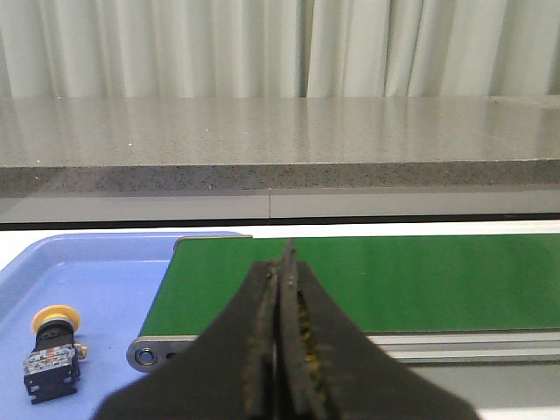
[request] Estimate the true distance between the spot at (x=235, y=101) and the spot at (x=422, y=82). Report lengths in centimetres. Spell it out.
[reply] Fifty-one centimetres
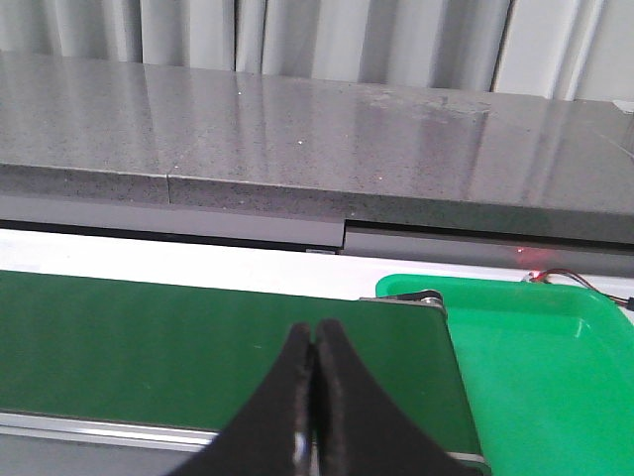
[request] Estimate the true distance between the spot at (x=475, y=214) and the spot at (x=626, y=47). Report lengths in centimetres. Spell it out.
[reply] Seventy-seven centimetres
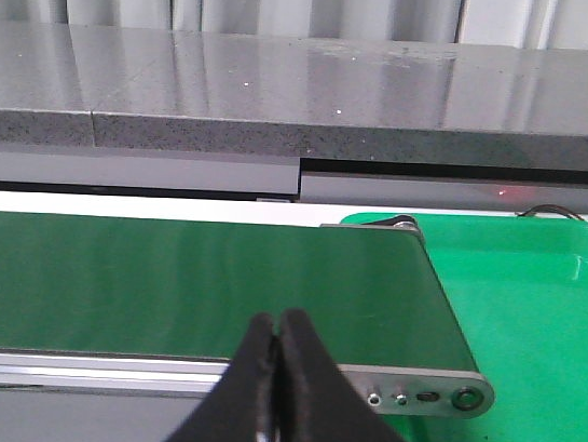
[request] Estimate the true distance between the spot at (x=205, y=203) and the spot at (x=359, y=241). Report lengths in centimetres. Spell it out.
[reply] Twenty-five centimetres
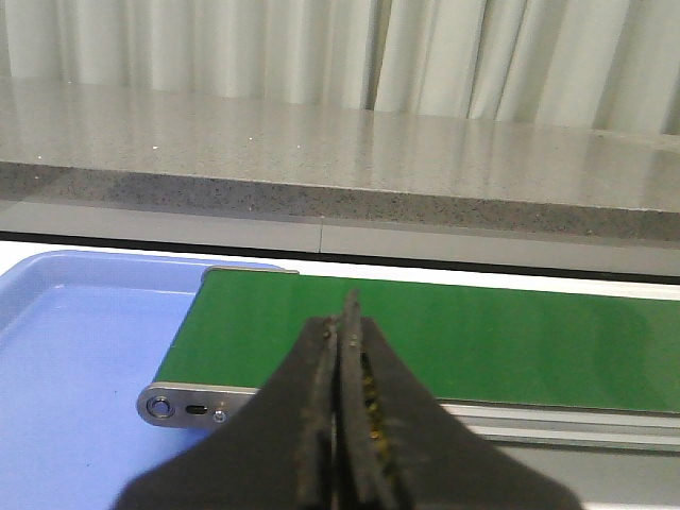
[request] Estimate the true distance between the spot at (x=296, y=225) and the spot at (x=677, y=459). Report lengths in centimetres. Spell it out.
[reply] Forty-two centimetres
